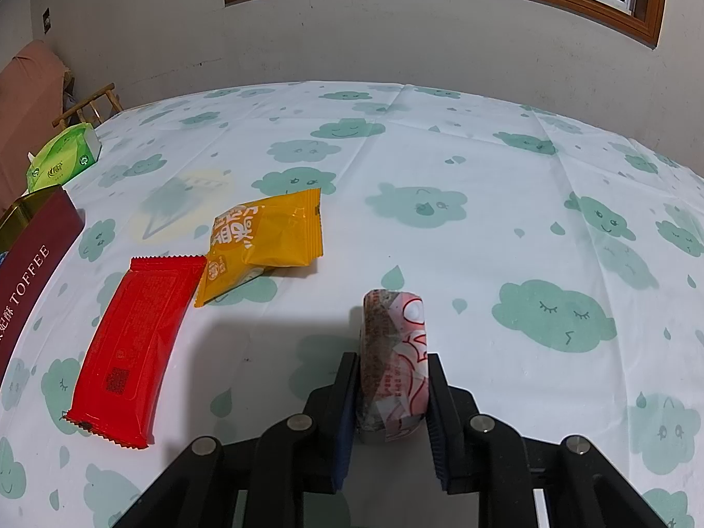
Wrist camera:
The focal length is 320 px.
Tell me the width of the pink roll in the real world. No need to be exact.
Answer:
2 cm
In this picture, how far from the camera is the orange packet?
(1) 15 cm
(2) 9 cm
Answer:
(1) 15 cm
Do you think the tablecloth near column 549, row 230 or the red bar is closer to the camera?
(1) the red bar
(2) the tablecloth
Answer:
(1) the red bar
